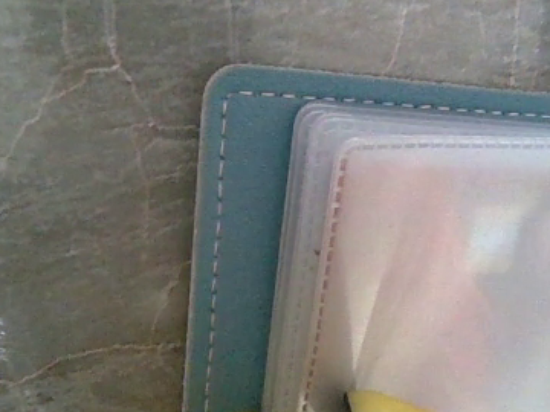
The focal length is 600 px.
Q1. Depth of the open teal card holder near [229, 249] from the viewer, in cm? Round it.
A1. 9cm

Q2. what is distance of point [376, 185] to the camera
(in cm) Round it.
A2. 8cm

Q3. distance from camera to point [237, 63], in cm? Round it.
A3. 9cm

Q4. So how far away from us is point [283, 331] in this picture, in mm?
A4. 87mm

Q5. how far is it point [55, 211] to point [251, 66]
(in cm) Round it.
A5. 3cm

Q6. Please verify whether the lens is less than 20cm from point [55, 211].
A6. Yep

